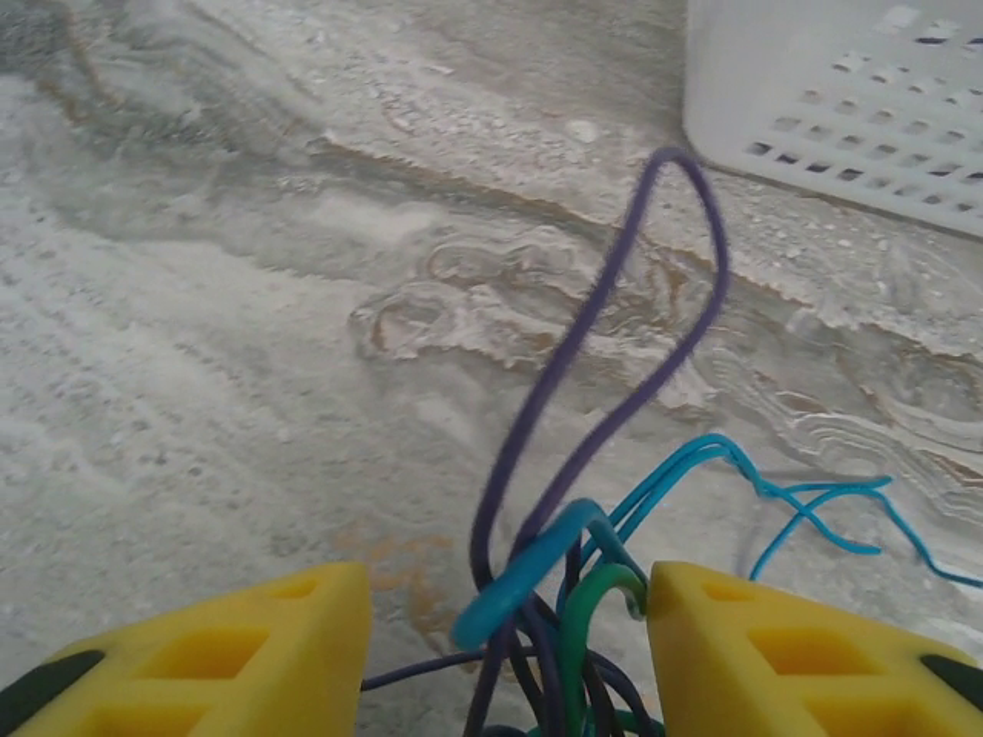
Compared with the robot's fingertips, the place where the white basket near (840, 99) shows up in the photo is higher.
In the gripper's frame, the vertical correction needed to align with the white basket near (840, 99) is 68 millimeters up.
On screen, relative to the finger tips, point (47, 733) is lower.
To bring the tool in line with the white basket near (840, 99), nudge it right.
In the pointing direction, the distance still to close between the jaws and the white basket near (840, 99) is 108 millimeters.
